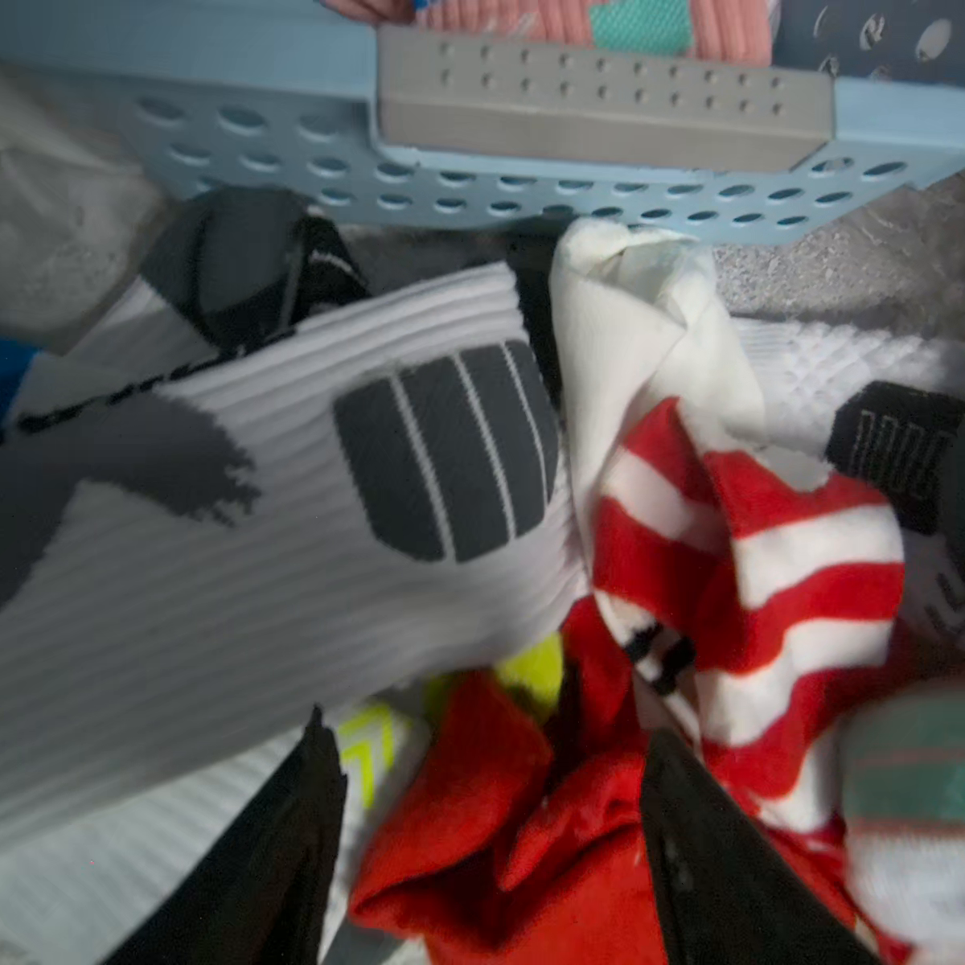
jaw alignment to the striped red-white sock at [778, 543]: Right 0.064 m, up 0.017 m
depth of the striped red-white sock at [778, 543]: 0.121 m
